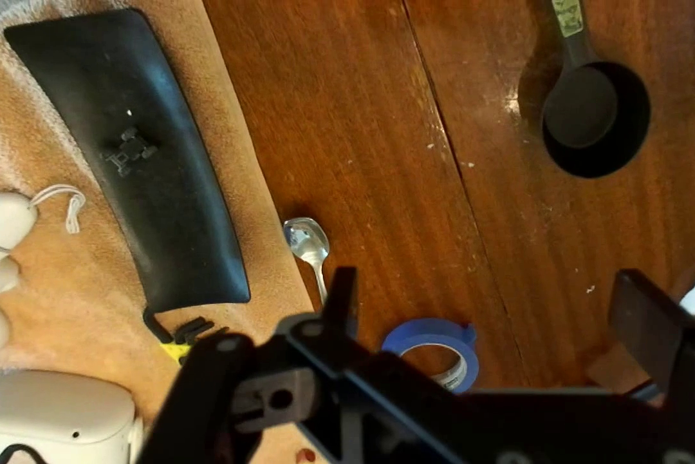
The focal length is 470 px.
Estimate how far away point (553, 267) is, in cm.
48.0
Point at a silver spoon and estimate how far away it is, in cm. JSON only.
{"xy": [307, 241], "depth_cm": 43.8}
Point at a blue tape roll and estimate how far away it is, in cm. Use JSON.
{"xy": [428, 332], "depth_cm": 49.8}
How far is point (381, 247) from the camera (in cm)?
46.3
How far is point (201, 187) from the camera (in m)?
0.406
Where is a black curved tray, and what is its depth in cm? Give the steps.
Location: (139, 162)
Edges: (96, 180), (198, 129)
Size in pixels = sqrt((198 - 96)**2 + (180 - 129)**2) = 114 px
Physical size ~ 9.9 cm
Depth = focal length * physical size / size in pixels = 470 * 9.9 / 114 = 40.8 cm
